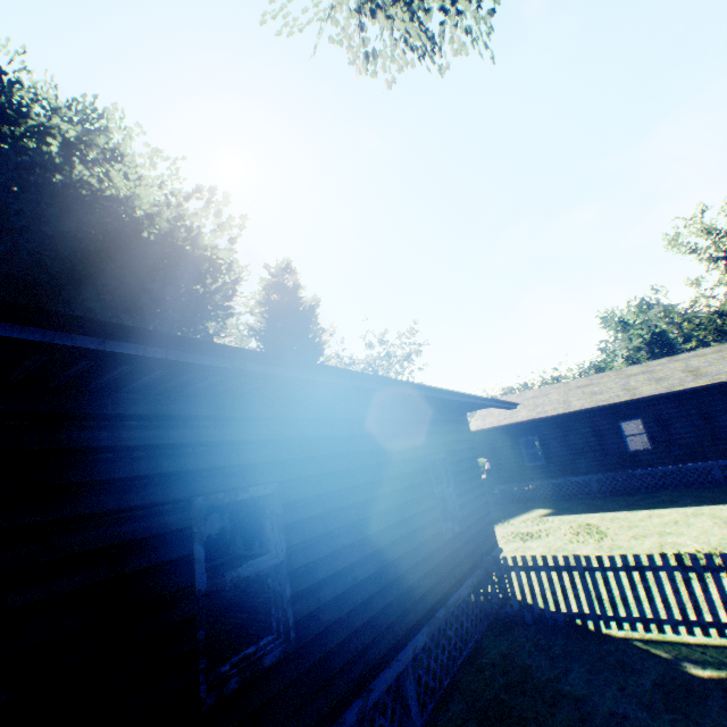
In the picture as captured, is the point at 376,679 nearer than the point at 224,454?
No

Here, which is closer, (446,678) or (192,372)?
(192,372)

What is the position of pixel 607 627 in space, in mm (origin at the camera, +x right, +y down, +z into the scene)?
(4360, 4725, 6504)

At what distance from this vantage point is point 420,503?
21.6 feet

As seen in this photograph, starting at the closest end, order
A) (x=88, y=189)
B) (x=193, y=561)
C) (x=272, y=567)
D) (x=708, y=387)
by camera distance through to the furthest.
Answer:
(x=193, y=561), (x=272, y=567), (x=88, y=189), (x=708, y=387)

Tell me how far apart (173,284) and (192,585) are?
63.6 ft

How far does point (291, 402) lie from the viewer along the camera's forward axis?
4621mm

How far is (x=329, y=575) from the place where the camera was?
170 inches

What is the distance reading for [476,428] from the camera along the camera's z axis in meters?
21.8

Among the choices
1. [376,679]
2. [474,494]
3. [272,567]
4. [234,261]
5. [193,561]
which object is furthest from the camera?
[234,261]

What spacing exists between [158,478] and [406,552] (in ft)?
13.6

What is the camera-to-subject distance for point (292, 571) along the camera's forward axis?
3.90 meters

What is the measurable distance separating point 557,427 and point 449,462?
602 inches

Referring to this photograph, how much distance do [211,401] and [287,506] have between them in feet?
4.79

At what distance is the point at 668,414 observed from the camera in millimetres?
17859

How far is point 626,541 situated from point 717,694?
753 cm

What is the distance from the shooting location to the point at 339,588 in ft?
14.4

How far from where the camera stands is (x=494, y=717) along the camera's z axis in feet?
16.3

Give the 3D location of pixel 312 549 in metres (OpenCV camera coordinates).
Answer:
(-0.59, 2.16, 4.22)

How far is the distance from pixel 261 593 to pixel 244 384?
790 cm

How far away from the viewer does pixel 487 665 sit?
6.18 m

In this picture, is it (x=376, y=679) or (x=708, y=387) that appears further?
(x=708, y=387)

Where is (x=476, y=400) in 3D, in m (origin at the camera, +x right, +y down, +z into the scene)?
(2.18, 0.71, 7.02)
